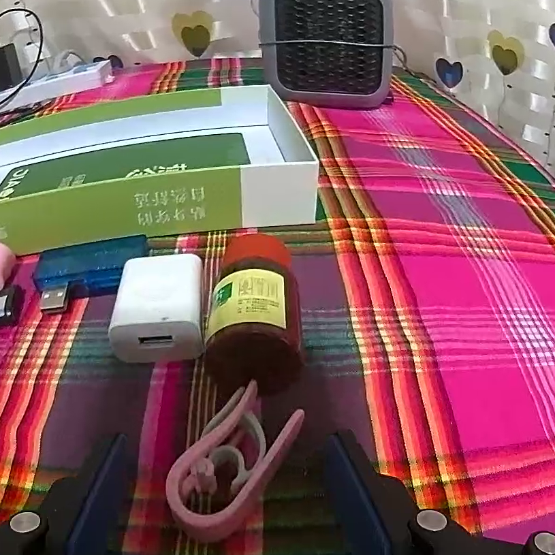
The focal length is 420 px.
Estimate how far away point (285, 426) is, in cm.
12.7
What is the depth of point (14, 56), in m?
0.441
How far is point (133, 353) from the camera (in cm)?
14.9
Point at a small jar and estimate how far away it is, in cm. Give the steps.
Position in the image: (255, 329)
Opposite edges: (209, 314), (299, 314)
Apparent span = 299 - 209 = 90 px
Real span ≈ 2.8 cm
Distance = focal length * real span / apparent span = 420 * 2.8 / 90 = 13.1 cm
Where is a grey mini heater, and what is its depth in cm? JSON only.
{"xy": [327, 25], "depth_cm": 27.4}
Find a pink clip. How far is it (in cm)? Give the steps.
Position in the image: (191, 474)
Opposite edges: (196, 443), (266, 485)
Apparent span = sqrt((266 - 196)^2 + (485 - 443)^2) = 82 px
Real span ≈ 2.4 cm
Distance = focal length * real span / apparent span = 420 * 2.4 / 82 = 12.3 cm
